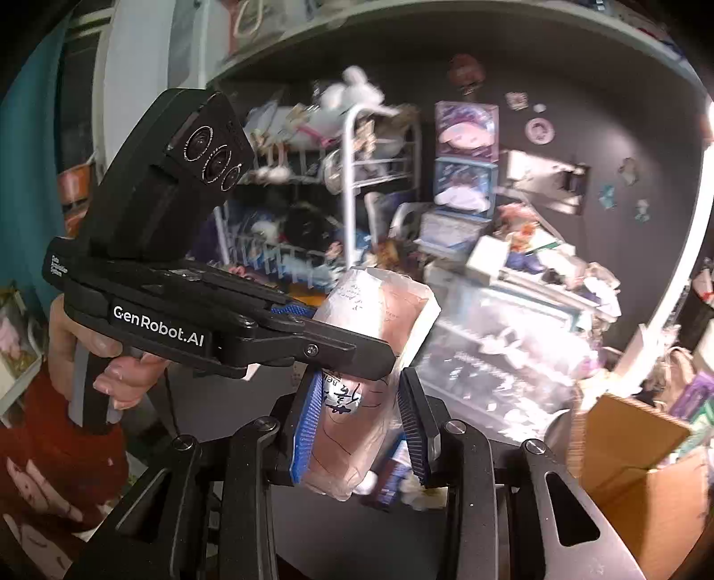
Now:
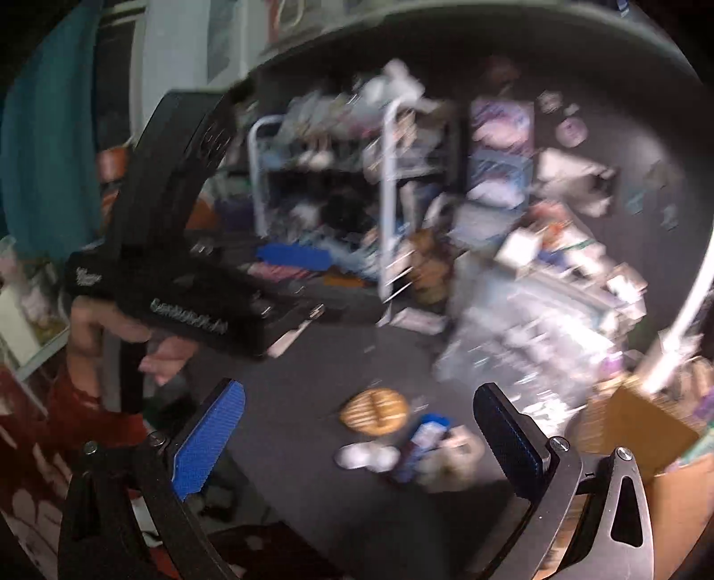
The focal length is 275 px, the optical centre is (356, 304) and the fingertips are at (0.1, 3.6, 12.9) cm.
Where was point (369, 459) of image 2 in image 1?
[350, 483]
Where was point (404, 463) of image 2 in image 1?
[386, 484]
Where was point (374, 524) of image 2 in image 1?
[364, 548]
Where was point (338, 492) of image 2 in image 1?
[324, 519]
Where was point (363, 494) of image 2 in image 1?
[350, 518]
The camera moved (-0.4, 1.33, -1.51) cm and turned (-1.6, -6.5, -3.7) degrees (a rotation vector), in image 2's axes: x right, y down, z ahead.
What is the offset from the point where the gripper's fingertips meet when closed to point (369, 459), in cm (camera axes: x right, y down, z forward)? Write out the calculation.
Same point in image 1: (350, 483)
Lens distortion: too large to triangulate
Depth ~ 26.6 cm
Right of the camera ~ 1.4 cm
Down from the camera ~ 16.9 cm
From the fingertips = (right, down, depth) - fingertips = (1.4, 16.9, 26.6) - (0.1, 3.6, 12.9) = (1.3, 13.3, 13.7) cm
Between the fingers? no
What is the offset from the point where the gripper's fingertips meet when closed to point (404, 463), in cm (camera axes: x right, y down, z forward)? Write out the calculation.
Same point in image 1: (386, 484)
Lens distortion: too large to triangulate
Depth ~ 25.6 cm
Right of the camera ~ 5.1 cm
Down from the camera ~ 17.0 cm
From the fingertips = (right, down, depth) - fingertips = (5.1, 17.0, 25.6) - (0.1, 3.6, 12.9) = (5.0, 13.4, 12.7) cm
Between the fingers? no
